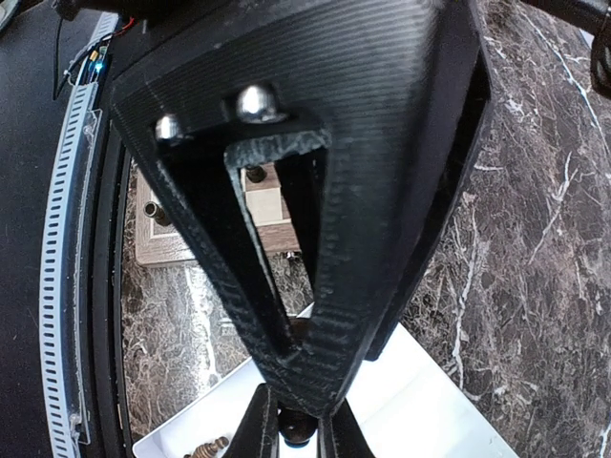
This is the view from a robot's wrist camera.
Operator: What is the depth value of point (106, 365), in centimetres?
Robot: 28.3
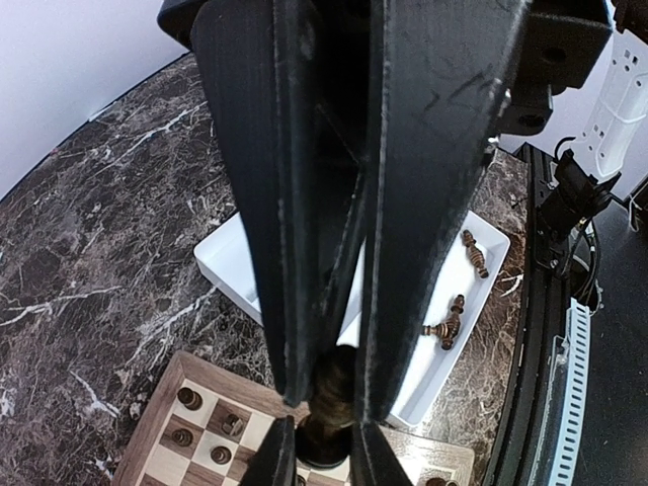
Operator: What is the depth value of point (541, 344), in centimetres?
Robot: 34.9
